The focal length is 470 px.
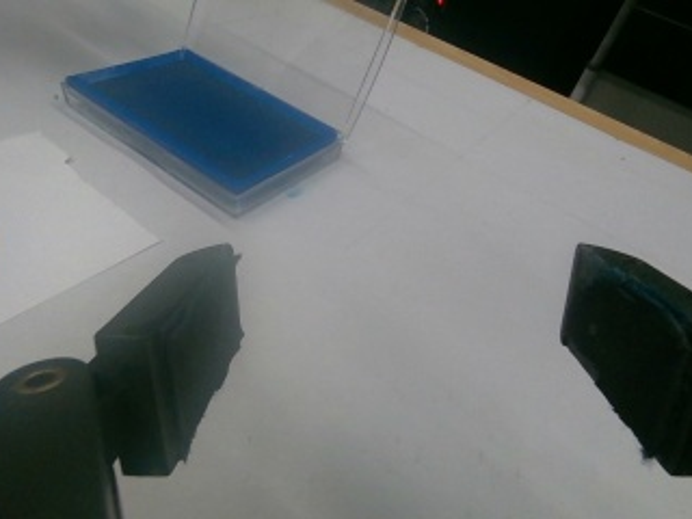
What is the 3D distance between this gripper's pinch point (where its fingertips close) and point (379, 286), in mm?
105

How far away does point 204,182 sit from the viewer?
23.2cm

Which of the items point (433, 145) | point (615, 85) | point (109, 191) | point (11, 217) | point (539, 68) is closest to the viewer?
point (11, 217)

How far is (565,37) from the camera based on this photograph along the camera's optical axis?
1.468 m

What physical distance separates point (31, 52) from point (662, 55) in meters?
1.579

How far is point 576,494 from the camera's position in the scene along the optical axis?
0.162m

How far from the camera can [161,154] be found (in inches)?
9.58

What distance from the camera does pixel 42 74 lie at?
0.294 meters

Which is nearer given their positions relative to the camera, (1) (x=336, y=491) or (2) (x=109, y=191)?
(1) (x=336, y=491)

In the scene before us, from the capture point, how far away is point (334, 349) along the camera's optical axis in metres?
0.188

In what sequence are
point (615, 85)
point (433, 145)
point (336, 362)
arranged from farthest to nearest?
1. point (615, 85)
2. point (433, 145)
3. point (336, 362)

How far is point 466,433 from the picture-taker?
0.562 feet

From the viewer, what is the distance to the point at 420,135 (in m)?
0.326

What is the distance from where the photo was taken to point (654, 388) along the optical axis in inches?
2.83

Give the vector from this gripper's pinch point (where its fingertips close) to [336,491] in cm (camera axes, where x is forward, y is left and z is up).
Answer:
(3.8, 1.6, -6.8)

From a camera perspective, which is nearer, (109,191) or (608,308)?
(608,308)

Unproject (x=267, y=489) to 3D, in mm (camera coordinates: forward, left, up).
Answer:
(147, 24, -72)

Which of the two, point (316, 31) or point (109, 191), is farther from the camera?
point (316, 31)

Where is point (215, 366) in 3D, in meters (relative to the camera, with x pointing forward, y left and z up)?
(0.086, 0.023, -0.019)

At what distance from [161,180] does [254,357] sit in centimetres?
11.6

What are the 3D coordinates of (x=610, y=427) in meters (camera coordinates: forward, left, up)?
(0.184, -0.107, -0.067)

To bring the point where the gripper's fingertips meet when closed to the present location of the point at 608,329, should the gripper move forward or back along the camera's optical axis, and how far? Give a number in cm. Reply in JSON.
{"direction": "back", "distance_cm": 2.9}

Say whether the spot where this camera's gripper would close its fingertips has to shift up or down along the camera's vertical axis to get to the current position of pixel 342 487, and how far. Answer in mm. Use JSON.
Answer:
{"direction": "down", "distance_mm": 67}

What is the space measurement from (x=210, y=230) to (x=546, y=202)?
0.670ft

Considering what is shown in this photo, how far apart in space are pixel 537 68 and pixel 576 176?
1.461 meters

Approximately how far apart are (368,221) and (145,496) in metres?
0.158

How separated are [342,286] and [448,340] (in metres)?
0.052
